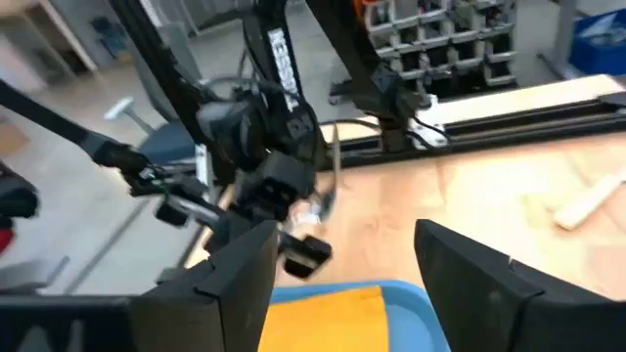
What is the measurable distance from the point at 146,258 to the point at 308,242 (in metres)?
1.918

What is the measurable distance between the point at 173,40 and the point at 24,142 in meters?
4.437

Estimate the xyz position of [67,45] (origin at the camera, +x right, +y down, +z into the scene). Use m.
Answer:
(-3.780, -2.010, 4.782)

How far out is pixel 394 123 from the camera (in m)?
0.535

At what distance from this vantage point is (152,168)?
757mm

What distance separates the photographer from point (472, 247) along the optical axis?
0.264ft

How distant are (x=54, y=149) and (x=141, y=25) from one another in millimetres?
4892

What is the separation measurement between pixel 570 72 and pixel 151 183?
235.4 cm

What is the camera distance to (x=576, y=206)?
0.389m

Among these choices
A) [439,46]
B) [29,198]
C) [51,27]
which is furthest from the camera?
[51,27]

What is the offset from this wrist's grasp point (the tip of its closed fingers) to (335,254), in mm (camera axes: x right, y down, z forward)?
(19, 93, 343)

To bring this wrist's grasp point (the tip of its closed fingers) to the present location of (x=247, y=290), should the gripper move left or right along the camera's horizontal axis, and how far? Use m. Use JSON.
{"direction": "left", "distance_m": 0.026}

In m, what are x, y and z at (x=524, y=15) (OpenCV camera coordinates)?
(1.879, -1.447, 2.797)

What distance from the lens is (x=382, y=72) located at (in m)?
0.488

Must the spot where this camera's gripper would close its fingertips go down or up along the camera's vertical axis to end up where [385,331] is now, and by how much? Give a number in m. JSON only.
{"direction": "down", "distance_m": 0.144}

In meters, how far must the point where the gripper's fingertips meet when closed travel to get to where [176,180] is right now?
0.245

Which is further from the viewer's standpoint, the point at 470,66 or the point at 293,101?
the point at 470,66

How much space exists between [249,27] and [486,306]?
360 mm

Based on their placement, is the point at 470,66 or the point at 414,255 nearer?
the point at 414,255

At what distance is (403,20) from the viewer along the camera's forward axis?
1.795m

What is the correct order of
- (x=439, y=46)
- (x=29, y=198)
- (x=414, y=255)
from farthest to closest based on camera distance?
(x=439, y=46), (x=29, y=198), (x=414, y=255)

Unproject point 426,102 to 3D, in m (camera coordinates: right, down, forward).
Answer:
(0.210, -0.140, 0.588)

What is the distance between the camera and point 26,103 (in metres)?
0.548

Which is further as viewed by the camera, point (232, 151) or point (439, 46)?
point (439, 46)

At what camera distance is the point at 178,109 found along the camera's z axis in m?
0.573

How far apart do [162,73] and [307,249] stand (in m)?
0.400

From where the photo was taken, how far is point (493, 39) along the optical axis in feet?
5.844
